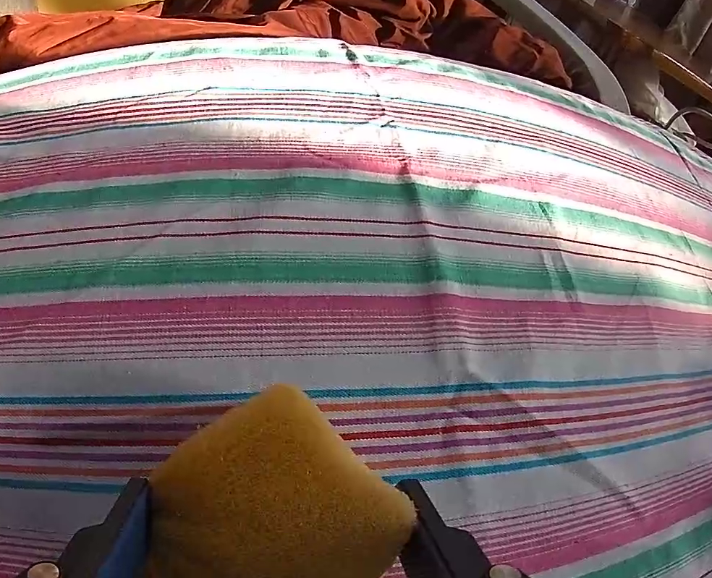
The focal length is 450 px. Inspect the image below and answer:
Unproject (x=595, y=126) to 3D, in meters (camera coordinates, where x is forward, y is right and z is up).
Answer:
(0.311, 0.200, 0.139)

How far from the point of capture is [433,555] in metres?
0.080

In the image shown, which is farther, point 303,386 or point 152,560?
point 303,386

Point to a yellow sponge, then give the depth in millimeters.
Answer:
[276, 528], 88 millimeters

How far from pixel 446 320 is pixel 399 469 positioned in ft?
0.204

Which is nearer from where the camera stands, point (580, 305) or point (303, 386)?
point (303, 386)

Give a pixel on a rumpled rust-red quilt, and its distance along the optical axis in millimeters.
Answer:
(283, 7), 354 millimeters

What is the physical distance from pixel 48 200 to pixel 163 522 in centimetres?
15.8

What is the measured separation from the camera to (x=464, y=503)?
13.4 centimetres

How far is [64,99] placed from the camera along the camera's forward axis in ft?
0.691

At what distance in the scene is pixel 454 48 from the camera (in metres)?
0.455

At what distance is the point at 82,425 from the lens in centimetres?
12.0

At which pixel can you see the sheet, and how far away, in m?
(283,224), 0.182 m

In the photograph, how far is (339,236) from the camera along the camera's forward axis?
0.185m

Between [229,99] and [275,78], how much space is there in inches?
1.40

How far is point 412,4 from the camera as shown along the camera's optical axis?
16.83 inches

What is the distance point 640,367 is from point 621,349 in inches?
0.55

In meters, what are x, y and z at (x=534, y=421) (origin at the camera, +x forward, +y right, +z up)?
(0.157, 0.071, -0.047)

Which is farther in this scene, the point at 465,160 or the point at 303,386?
the point at 465,160

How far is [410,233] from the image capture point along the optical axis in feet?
0.637
